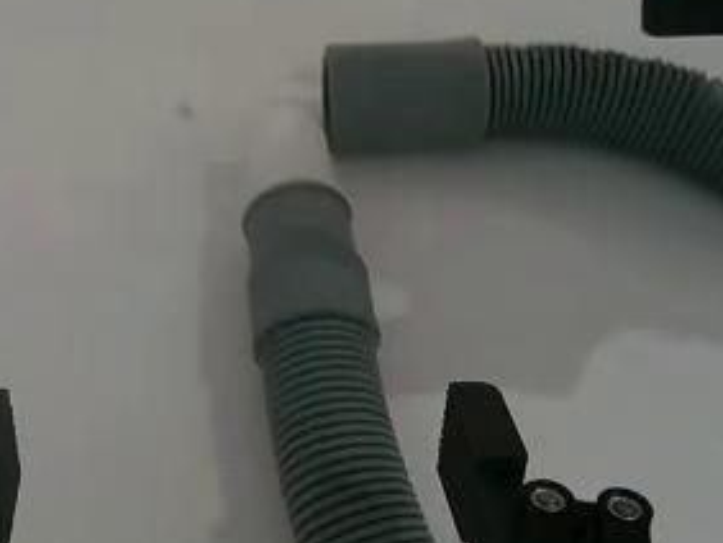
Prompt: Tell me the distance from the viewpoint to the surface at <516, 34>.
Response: 12.5 inches

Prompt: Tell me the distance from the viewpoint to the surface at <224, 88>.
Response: 10.7 inches

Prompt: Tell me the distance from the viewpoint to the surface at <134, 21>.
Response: 11.1 inches

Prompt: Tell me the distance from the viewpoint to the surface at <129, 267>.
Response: 8.8 inches

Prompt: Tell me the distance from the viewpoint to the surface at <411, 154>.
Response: 10.5 inches

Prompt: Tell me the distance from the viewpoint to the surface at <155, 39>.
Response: 11.0 inches

